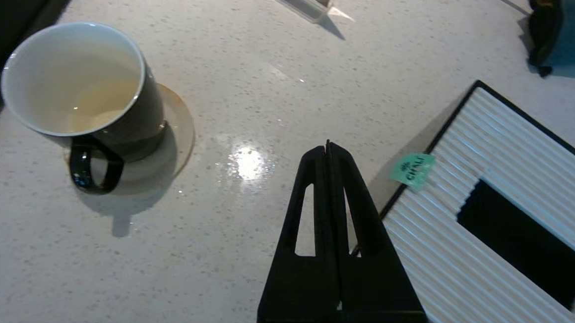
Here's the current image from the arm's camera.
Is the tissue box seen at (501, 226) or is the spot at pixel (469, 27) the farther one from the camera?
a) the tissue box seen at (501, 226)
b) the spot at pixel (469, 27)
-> b) the spot at pixel (469, 27)
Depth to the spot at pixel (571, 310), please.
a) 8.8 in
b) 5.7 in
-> b) 5.7 in
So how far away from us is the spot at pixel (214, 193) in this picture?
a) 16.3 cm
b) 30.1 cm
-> b) 30.1 cm
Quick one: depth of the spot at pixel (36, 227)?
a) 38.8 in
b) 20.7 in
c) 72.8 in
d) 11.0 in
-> d) 11.0 in
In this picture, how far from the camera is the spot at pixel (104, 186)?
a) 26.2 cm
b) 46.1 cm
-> a) 26.2 cm
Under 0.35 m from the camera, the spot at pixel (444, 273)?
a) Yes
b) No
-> a) Yes
